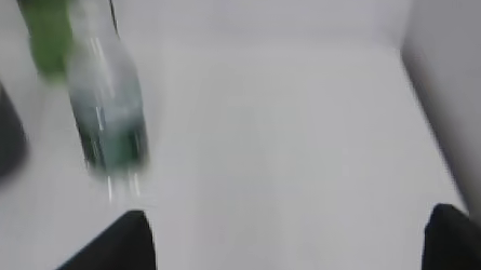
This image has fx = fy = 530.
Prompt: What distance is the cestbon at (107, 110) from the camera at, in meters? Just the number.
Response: 0.447

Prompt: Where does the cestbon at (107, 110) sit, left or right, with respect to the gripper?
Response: left

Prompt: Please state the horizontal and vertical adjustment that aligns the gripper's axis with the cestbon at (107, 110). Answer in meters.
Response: left: 0.150 / down: 0.090

